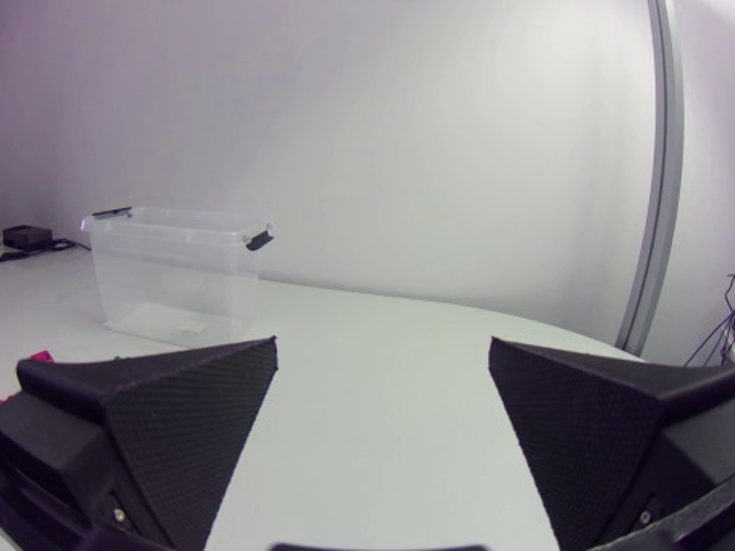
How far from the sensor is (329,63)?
2.245 ft

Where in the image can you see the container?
(181, 274)

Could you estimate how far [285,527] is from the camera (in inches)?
8.46

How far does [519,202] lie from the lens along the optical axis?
74.8cm

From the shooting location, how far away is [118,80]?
0.702m

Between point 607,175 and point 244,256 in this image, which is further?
point 607,175

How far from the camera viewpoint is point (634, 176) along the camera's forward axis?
0.700 metres

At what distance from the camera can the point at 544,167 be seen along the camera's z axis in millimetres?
720

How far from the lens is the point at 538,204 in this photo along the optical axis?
0.746 m

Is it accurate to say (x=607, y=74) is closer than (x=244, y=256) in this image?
No

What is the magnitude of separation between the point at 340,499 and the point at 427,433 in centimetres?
13.3

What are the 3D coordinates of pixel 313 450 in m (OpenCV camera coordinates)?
(-0.055, 0.172, 0.309)

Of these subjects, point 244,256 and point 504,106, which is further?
point 504,106

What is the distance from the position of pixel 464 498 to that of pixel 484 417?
13.8 cm

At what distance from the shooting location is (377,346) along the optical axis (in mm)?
547

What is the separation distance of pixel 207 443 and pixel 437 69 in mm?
811

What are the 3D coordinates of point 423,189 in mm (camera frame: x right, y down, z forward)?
(124, -193, 756)

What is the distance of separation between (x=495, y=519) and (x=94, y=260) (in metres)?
0.594
